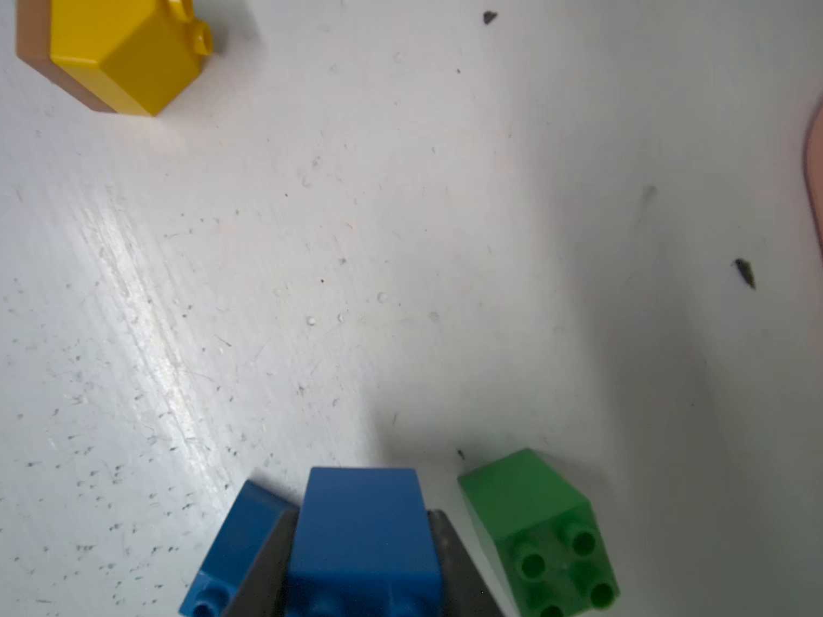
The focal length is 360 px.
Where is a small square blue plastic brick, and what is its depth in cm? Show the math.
Position in the image: (363, 596)
Edges: (290, 558), (437, 558)
Apparent size = 437 − 290 = 147 px
Physical size ≈ 2.9 cm
Depth = focal length × physical size / apparent size = 360 × 2.9 / 147 = 7.1 cm
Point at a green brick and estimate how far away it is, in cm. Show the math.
Position in the image: (536, 515)
Edges: (498, 558), (593, 516)
Apparent size = √((593 − 498)² + (558 − 516)²) = 104 px
Physical size ≈ 3.3 cm
Depth = focal length × physical size / apparent size = 360 × 3.3 / 104 = 11.4 cm
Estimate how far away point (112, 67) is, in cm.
10.8
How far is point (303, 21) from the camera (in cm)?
13.3
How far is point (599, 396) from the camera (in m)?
0.148
